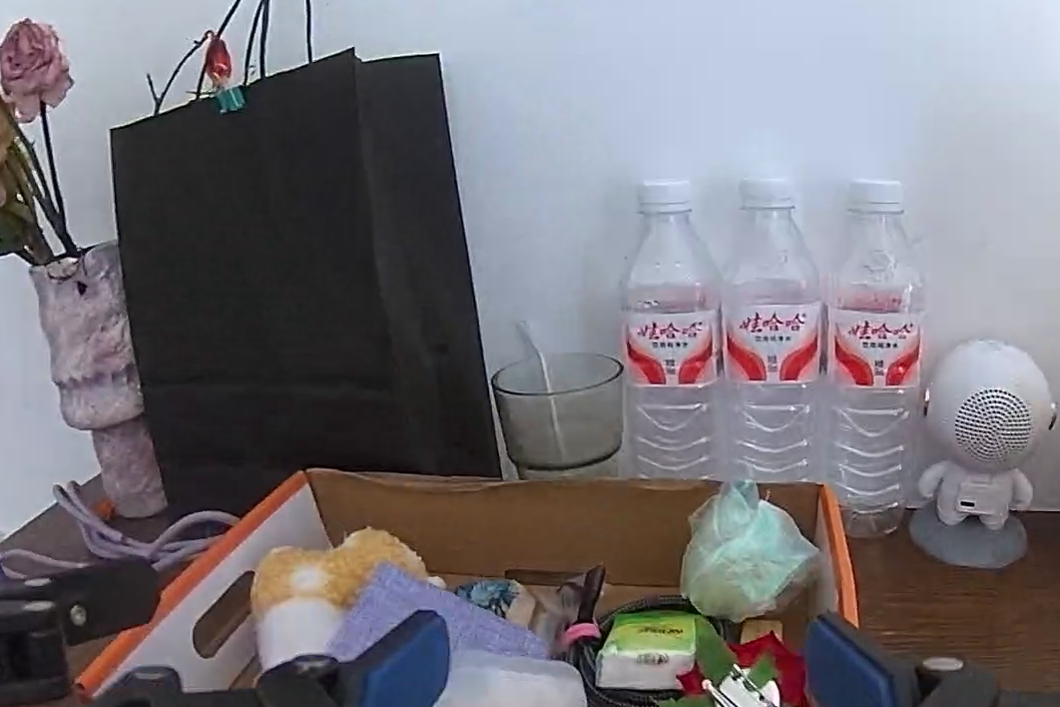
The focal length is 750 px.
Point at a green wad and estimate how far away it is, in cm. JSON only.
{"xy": [743, 543], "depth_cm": 34.6}
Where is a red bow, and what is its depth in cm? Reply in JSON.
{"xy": [753, 702], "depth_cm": 28.7}
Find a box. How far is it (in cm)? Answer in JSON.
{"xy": [834, 528], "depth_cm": 34.8}
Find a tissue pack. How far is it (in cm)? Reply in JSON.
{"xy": [651, 645], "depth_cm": 32.7}
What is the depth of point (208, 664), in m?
0.341
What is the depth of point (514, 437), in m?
0.469
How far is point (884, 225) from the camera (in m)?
0.400
